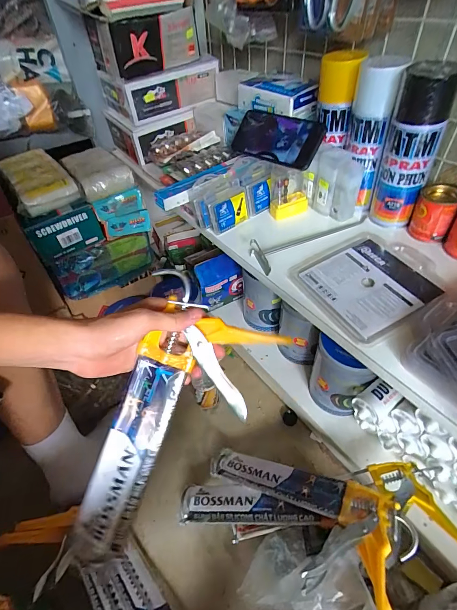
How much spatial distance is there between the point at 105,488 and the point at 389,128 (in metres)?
0.584

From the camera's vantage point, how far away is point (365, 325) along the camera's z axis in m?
0.389

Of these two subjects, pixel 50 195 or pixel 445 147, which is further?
pixel 50 195

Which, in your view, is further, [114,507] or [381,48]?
[381,48]

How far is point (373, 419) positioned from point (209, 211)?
0.421 meters

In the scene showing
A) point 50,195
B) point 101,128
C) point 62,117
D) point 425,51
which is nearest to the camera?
point 425,51

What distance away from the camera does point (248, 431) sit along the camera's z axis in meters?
0.685

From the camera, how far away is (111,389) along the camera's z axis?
2.334 feet

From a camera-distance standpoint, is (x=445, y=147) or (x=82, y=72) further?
(x=82, y=72)

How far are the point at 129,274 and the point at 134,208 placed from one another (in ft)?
0.506

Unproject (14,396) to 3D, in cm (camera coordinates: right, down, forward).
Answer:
(-29.6, 12.6, 44.3)

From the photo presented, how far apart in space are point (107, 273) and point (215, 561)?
1.854 feet

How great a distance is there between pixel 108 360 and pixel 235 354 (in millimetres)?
501

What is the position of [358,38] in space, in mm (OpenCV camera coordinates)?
(186, -381, 458)

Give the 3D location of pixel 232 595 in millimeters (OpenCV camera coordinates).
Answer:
(6, 445, 491)

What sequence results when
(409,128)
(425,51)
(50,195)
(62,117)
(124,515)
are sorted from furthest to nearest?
(62,117), (50,195), (425,51), (409,128), (124,515)

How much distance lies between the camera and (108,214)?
60.4 cm

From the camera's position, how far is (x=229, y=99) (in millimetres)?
698

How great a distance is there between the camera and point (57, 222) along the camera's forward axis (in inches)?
21.93

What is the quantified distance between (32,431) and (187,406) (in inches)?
12.55

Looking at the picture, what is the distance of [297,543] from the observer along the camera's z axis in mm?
482

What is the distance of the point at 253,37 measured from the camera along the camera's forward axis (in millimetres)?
622

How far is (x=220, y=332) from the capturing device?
348 millimetres
